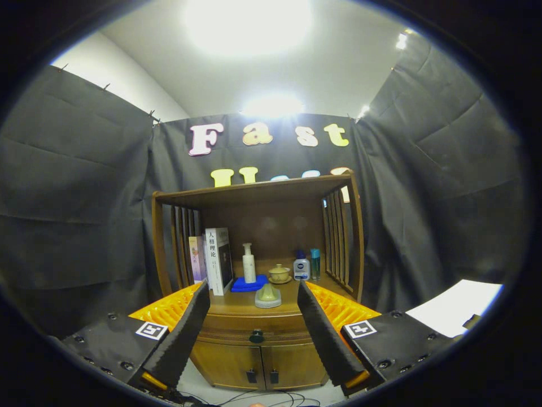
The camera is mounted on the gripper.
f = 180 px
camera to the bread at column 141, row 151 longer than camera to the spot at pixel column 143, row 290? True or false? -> Can't see any bread.
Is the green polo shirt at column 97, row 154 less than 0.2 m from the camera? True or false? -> Not in view.
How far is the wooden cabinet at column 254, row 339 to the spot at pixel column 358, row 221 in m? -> Roughly 0.444 m.
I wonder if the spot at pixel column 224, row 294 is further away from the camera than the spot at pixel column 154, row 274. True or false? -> False.
